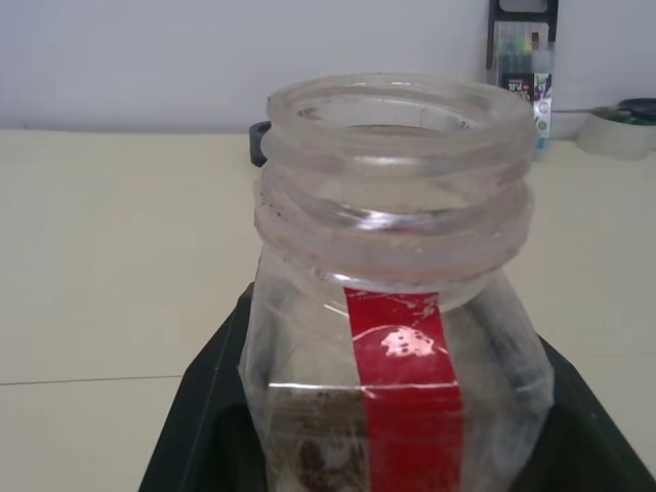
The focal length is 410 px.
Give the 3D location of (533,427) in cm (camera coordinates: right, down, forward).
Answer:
(3.3, 2.9, 6.5)

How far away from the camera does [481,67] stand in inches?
21.14

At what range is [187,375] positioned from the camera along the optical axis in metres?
0.069

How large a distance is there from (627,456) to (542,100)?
1.841 feet

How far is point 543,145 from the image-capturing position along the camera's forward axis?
51.1 cm

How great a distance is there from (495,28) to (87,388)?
1.847ft

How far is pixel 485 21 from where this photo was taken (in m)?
0.509

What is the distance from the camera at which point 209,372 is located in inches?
2.62

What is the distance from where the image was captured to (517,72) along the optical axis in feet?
1.670

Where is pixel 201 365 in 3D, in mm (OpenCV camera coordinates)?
(-22, 20, 69)

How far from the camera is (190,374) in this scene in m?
0.068

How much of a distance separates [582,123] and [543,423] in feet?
1.985

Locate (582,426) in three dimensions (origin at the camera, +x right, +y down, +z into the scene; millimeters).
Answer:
(40, 28, 62)

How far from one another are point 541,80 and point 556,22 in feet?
0.233

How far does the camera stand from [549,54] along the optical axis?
505mm

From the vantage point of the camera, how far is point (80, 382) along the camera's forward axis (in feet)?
0.671
